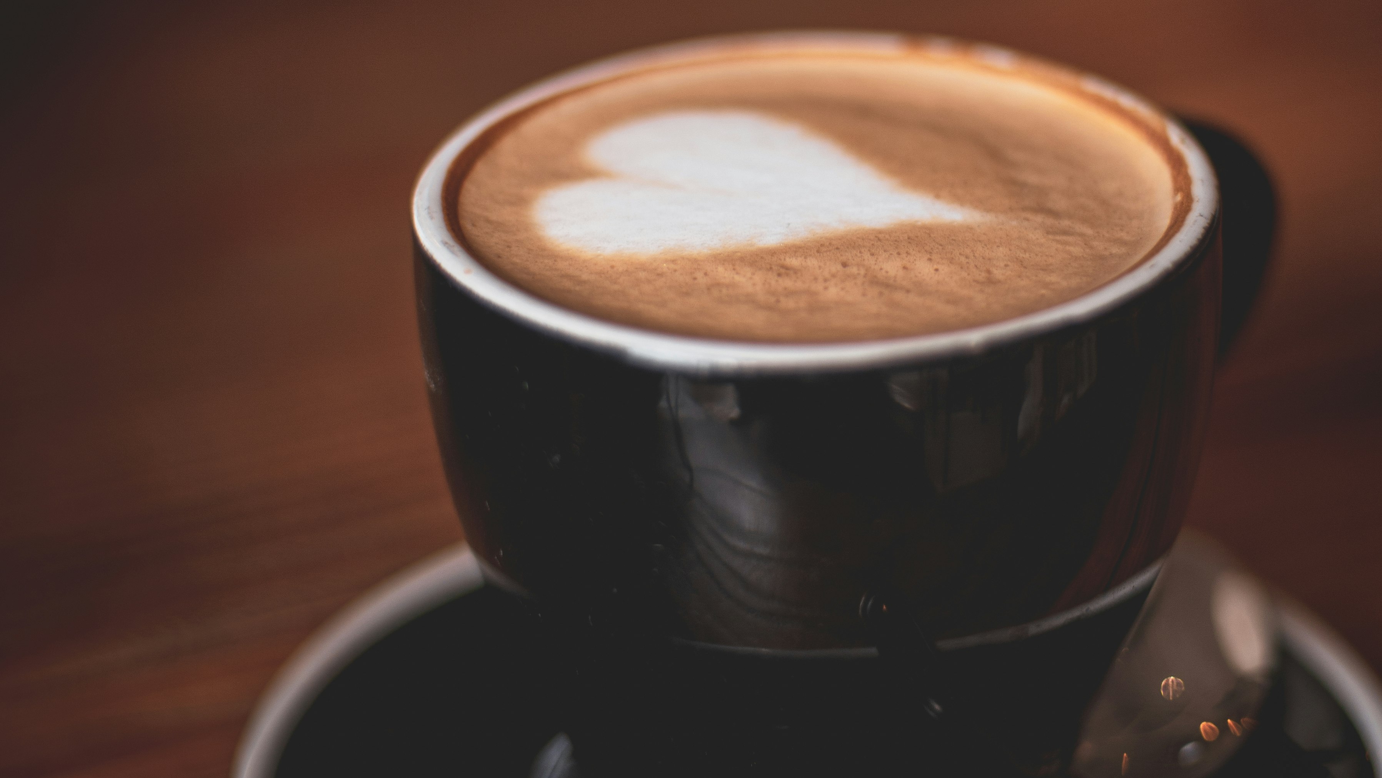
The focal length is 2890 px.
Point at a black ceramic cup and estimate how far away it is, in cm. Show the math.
Location: (831, 563)
Endpoints: (572, 699), (1262, 260)
Span in the image = √((1262 − 572)² + (699 − 260)²) = 818 px
Actual span ≈ 9.6 cm
Depth = focal length × actual span ÷ span in the image = 2890 × 9.6 ÷ 818 = 33.9 cm
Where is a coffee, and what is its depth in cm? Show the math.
Location: (816, 190)
Endpoints: (449, 197), (1183, 183)
Span in the image = √((1183 − 449)² + (197 − 183)²) = 734 px
Actual span ≈ 9.3 cm
Depth = focal length × actual span ÷ span in the image = 2890 × 9.3 ÷ 734 = 36.6 cm
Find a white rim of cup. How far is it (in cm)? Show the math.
Location: (800, 353)
Endpoints: (418, 238), (1217, 202)
Span in the image = √((1217 − 418)² + (238 − 202)²) = 800 px
Actual span ≈ 9.0 cm
Depth = focal length × actual span ÷ span in the image = 2890 × 9.0 ÷ 800 = 32.5 cm
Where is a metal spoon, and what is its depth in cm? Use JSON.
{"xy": [1128, 764], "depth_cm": 36.1}
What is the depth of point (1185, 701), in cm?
36.8
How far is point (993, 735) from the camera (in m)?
0.34
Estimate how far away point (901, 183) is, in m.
0.37
